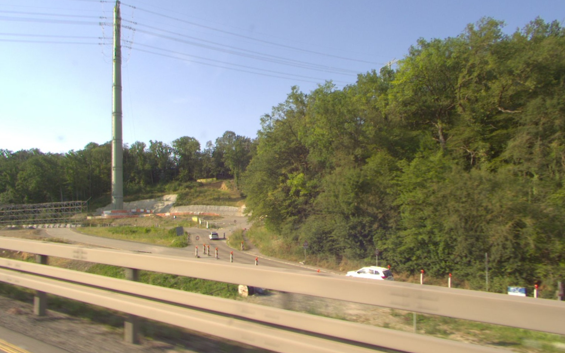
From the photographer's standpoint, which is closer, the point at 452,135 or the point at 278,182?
the point at 452,135

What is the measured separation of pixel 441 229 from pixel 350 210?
29.5 ft

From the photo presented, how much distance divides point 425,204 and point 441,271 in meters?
6.10

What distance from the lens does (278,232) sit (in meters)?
63.1

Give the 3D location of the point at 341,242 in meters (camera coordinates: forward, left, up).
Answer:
(42.58, -7.00, -7.54)

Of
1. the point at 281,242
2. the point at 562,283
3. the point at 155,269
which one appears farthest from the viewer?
the point at 281,242

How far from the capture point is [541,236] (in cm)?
2861

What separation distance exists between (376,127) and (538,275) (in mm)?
26619

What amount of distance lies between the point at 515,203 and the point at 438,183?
6893mm

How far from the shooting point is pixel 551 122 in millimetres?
38617

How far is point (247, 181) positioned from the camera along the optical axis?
218 feet

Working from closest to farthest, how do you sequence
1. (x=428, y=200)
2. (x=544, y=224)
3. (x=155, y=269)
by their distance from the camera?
(x=544, y=224) → (x=428, y=200) → (x=155, y=269)

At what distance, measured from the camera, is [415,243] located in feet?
111

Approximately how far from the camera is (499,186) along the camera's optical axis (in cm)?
2901

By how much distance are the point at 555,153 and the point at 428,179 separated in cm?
1977

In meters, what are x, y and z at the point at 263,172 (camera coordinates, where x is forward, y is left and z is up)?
(59.66, 3.17, 0.69)

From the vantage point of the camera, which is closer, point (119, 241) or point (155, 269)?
point (155, 269)

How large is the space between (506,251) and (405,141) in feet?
87.6

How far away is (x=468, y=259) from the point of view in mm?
31139

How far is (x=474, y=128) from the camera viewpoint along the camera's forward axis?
44210mm

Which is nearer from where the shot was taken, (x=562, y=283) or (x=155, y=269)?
(x=562, y=283)

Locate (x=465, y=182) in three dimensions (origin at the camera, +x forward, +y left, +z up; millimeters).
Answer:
(31309, -15813, -548)

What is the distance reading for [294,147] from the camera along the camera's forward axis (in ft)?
188
